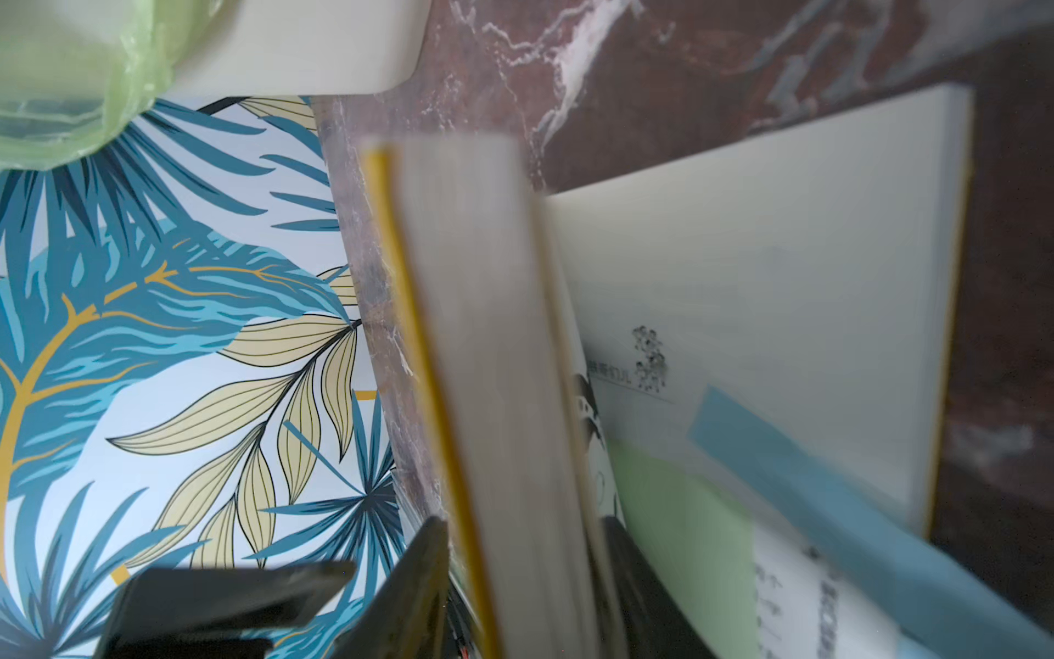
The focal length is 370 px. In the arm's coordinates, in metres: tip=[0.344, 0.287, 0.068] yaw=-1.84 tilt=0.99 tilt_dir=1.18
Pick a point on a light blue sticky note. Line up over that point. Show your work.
Light blue sticky note: pixel (931, 596)
Where the gripper would land: (651, 457)
Offset right in the picture ~ 0.061 m
Offset up in the picture ~ 0.011 m (measured in the arm's xy plane; from this camera angle, the point appears below the landing spot)
Picture right, in the arm's axes = (cos(yaw), sin(yaw)) = (cos(-1.84), sin(-1.84)) = (-0.266, -0.964)
Picture up, in the arm's axes = (-sin(yaw), cos(yaw)) = (0.964, -0.266)
Move = offset right * picture right + offset up * picture up = 0.061 * (-0.266, -0.964) + 0.011 * (0.964, -0.266) = (-0.006, -0.062) m
Goal = tip + move = (0.344, 0.287) + (-0.006, -0.062) = (0.338, 0.225) m
Length of the move = sqrt((-0.006)**2 + (-0.062)**2) = 0.062 m
Lined up already (within 0.02 m)? 0.062 >= 0.02, so no
